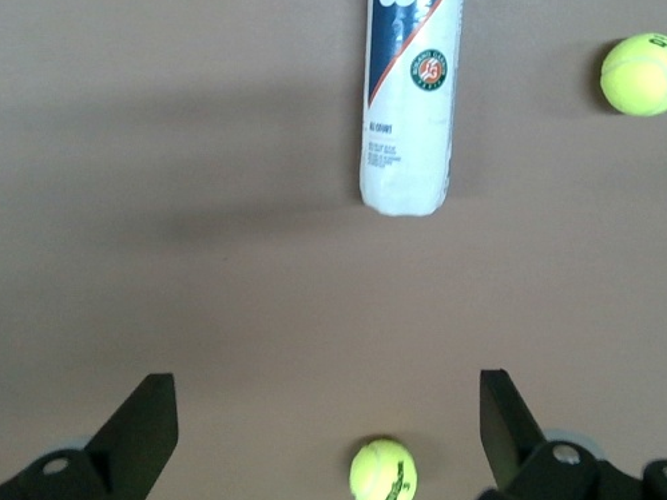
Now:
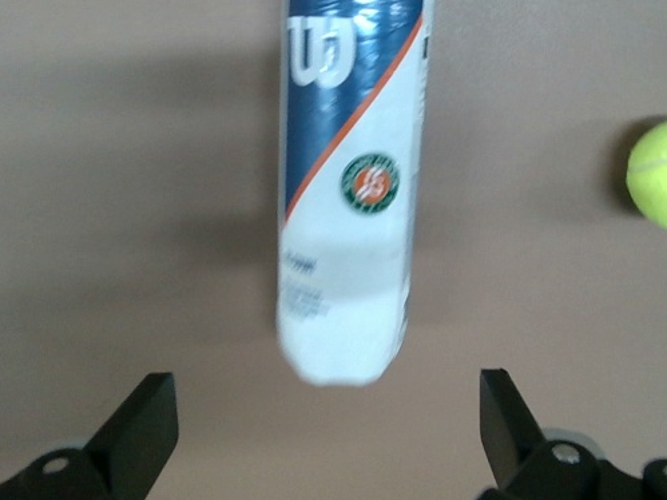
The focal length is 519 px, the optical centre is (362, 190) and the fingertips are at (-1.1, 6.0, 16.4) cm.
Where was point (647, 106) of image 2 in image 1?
[614, 32]
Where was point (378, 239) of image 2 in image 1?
[434, 109]
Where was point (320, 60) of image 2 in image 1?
out of view
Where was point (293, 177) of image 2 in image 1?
[377, 69]
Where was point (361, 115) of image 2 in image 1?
[424, 24]
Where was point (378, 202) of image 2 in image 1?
[434, 82]
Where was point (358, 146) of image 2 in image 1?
[422, 44]
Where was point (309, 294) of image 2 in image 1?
[388, 147]
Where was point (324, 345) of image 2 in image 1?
[397, 185]
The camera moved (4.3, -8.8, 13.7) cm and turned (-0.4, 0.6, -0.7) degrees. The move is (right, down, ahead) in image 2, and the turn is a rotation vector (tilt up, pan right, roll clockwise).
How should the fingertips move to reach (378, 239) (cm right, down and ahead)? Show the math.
Same point in image 1: (434, 109)
Lens distortion: small
Corrected for the turn = (434, 109) rotated by (0.4, -0.6, 0.7) degrees = (430, 106)
Disparity in y = 106 - 239 = -133 px
Pixels from centre = 106 - 190 = -84 px
Depth = (focal length · move down - pixels from centre · move ahead) / disparity = (519 · (-8.8) - (-84) · 13.7) / (-133) = (-4567.2 - (-1150.8)) / (-133) = -3416.4 / (-133) = 25.7 cm
Right of the camera = (x - centre x) · depth / focal length = (378 - 362) · 25.7 / 519 = 0.8 cm
Down from the camera = (y - centre y) · depth / focal length = (239 - 190) · 25.7 / 519 = 2.4 cm
Offset = (right, down, depth) - fingertips = (0.8, 2.4, 25.7) - (-1.1, 6.0, 16.4) = (1.9, -3.6, 9.3) cm
Would closing now pinch that exact spot? no
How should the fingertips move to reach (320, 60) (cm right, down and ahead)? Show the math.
Same point in image 1: out of view, so can't triangulate
Depth ≈ 23.3 cm
Right of the camera = (x - centre x) · depth / focal length = (320 - 362) · 23.3 / 519 = -1.9 cm
Down from the camera = (y - centre y) · depth / focal length = (60 - 190) · 23.3 / 519 = -5.8 cm
Offset = (right, down, depth) - fingertips = (-1.9, -5.8, 23.3) - (-1.1, 6.0, 16.4) = (-0.8, -11.8, 6.9) cm
Would closing now pinch that exact spot? no
